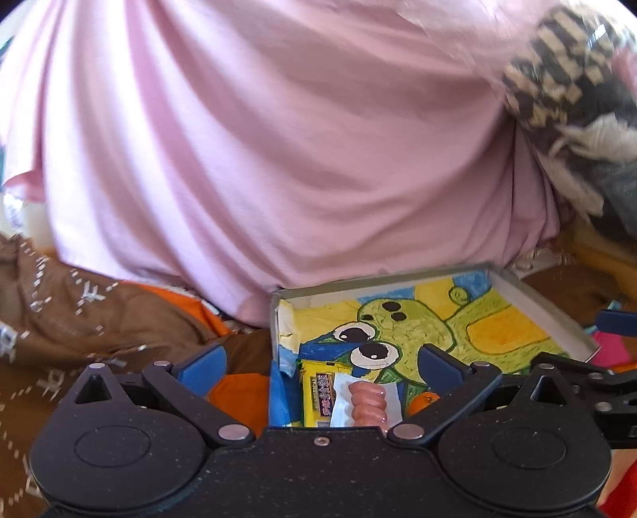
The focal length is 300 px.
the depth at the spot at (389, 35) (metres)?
0.350 metres

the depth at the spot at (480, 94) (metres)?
0.388 metres

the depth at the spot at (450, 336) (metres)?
0.337 metres

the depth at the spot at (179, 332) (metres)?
0.266 metres

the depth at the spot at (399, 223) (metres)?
0.401 metres

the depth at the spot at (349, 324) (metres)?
0.373 metres

